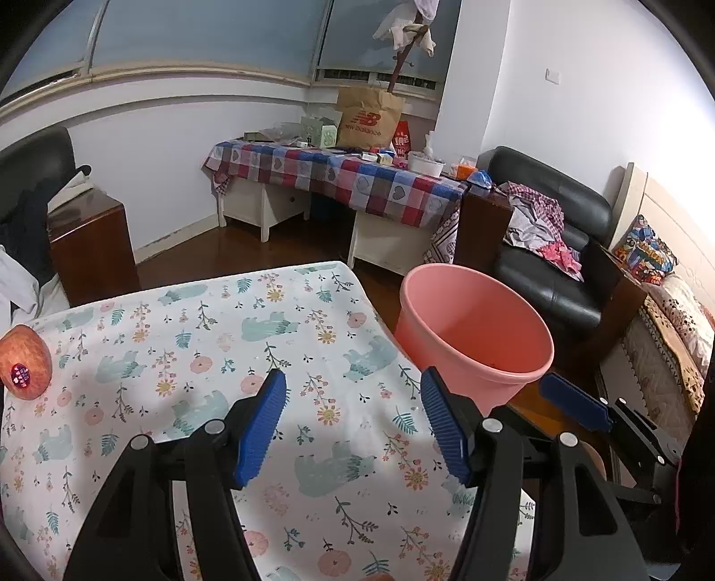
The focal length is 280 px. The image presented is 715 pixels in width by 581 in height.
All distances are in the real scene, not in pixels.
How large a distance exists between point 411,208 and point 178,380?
979 mm

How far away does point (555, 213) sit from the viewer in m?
1.05

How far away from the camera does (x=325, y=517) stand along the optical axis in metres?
0.15

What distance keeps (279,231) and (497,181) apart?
1.25m

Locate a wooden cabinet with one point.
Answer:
[90,242]

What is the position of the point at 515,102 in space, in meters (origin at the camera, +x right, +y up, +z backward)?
(0.904, 1.141, -1.050)

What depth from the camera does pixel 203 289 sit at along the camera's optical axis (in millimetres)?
301

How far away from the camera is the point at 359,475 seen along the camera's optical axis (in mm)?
185

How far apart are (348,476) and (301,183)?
1.19 meters

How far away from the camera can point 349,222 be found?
1763mm

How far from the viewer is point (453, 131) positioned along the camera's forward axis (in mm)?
1240

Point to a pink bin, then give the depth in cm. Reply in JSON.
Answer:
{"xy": [478, 331], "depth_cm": 43.3}

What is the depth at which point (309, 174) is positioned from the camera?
1102 millimetres

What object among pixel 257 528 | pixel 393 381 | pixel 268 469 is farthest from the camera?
pixel 393 381

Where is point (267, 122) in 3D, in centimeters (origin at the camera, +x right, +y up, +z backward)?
(-57.4, 118.1, -144.5)

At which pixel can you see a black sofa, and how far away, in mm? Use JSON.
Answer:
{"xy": [547, 289], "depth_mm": 851}

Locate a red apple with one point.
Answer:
(25, 364)

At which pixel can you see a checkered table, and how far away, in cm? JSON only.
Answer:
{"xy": [340, 179], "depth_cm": 104.6}

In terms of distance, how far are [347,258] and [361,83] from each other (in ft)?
4.20

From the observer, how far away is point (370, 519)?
156 mm

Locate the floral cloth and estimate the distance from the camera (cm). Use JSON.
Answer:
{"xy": [215, 340], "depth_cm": 26.3}

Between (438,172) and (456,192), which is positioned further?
(438,172)

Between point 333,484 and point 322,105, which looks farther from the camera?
point 322,105
